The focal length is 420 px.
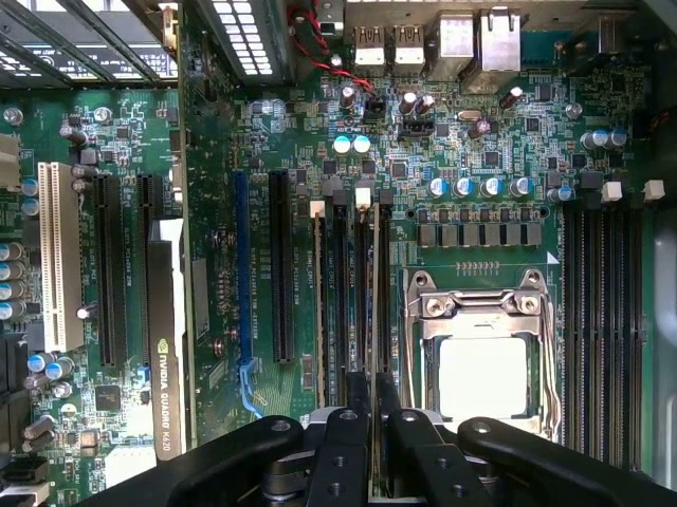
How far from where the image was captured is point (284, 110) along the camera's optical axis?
0.201 metres

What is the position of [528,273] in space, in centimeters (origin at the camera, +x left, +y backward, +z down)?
(-9.4, -20.5, 0.7)

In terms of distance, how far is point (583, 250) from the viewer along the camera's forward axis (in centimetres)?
20.5

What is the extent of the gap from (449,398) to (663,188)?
0.481 ft

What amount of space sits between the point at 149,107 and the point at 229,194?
6.6cm

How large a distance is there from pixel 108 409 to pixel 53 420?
0.027 metres

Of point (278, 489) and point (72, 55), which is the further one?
point (72, 55)

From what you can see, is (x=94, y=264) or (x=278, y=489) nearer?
(x=278, y=489)

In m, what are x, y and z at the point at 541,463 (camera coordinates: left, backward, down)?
(-0.043, -0.087, 0.043)

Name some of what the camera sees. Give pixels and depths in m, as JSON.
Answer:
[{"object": "white latch", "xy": [363, 195], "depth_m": 0.184}, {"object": "CPU socket", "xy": [481, 364], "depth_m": 0.199}, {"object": "motherboard", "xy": [497, 136], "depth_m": 0.204}]

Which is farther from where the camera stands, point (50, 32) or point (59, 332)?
point (59, 332)

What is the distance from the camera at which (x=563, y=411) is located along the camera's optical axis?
0.207 m

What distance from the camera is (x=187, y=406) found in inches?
5.26

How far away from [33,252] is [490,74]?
0.741ft

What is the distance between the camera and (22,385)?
0.193 meters

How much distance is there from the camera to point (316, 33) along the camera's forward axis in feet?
0.576

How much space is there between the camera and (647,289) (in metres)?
0.208

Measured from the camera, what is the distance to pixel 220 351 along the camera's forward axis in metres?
0.158
